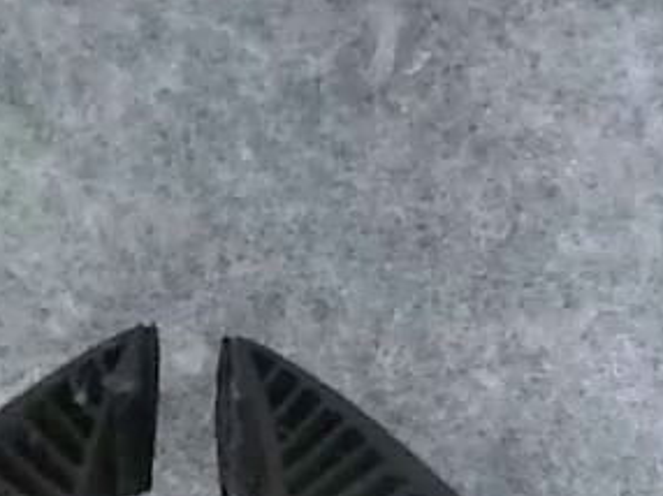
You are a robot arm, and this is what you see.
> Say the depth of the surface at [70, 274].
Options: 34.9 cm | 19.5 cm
19.5 cm
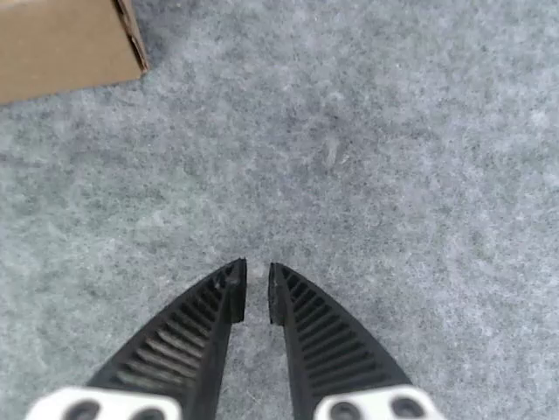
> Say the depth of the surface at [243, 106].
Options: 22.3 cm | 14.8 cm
14.8 cm
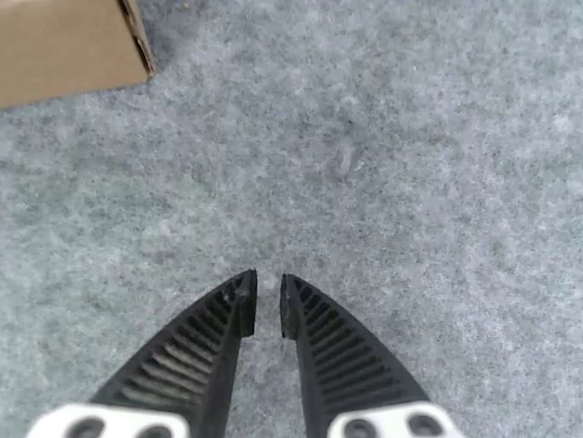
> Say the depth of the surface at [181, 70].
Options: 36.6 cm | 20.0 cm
20.0 cm
